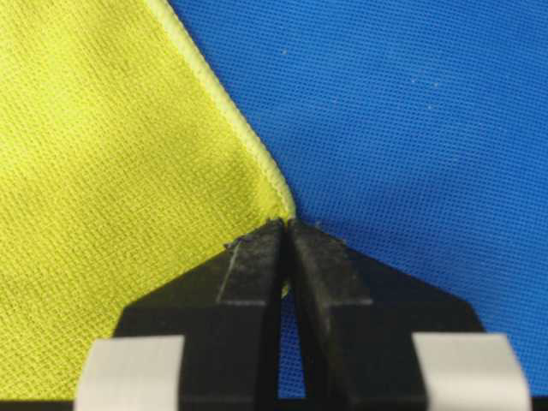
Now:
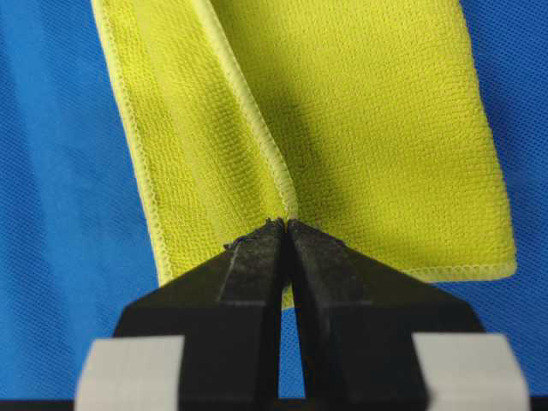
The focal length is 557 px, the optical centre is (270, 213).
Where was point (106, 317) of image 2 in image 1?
out of view
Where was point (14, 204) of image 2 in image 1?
out of view
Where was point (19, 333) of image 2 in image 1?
out of view
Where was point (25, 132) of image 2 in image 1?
out of view
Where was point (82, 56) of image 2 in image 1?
out of view
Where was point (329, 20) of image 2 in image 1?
out of view
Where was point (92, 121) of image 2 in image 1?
out of view
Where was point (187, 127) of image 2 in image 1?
out of view
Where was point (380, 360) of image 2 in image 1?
on the gripper
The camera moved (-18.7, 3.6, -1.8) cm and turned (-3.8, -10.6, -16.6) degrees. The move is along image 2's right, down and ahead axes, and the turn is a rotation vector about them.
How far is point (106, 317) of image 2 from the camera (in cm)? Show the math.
Same point in image 1: out of view, so can't triangulate
Depth ≈ 21.8 cm
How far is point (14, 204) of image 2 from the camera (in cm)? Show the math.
Same point in image 1: out of view, so can't triangulate
Depth ≈ 22.5 cm
